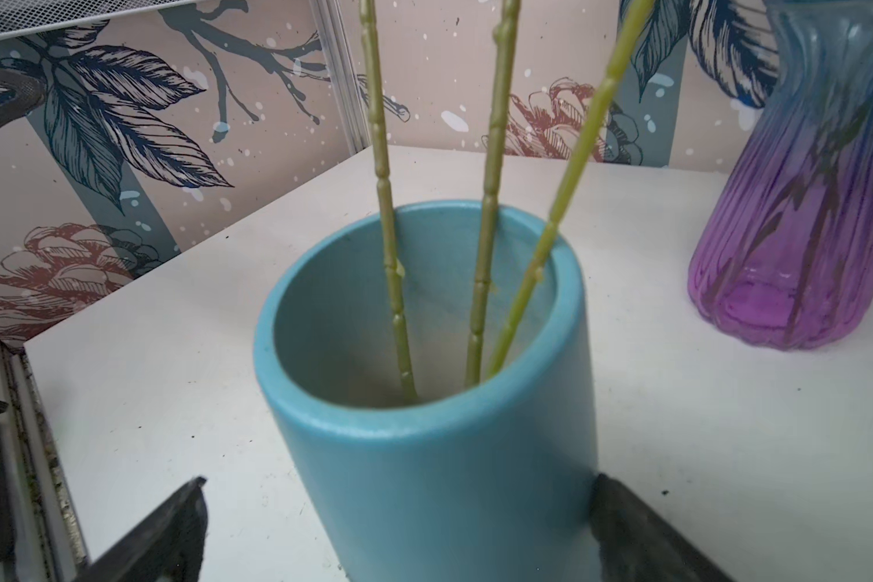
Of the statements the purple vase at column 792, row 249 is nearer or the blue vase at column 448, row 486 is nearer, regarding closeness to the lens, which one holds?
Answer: the blue vase is nearer
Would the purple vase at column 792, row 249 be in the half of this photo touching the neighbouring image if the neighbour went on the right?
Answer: yes
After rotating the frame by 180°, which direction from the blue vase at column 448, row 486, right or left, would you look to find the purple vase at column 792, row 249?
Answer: left
